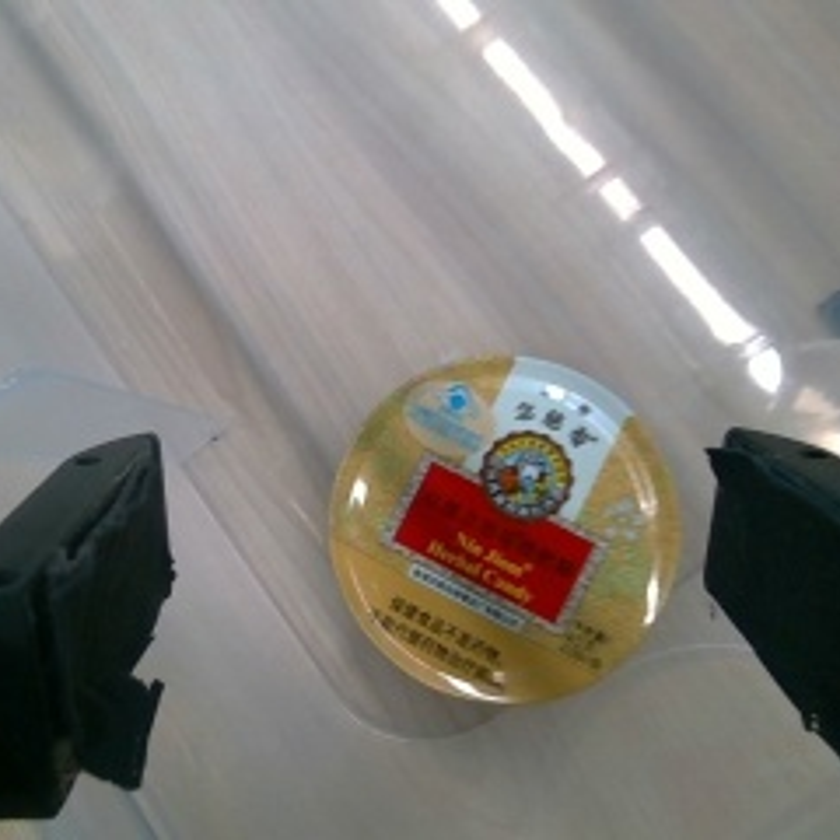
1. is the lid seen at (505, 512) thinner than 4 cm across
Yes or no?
no
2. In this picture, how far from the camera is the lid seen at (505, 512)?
15.0 cm
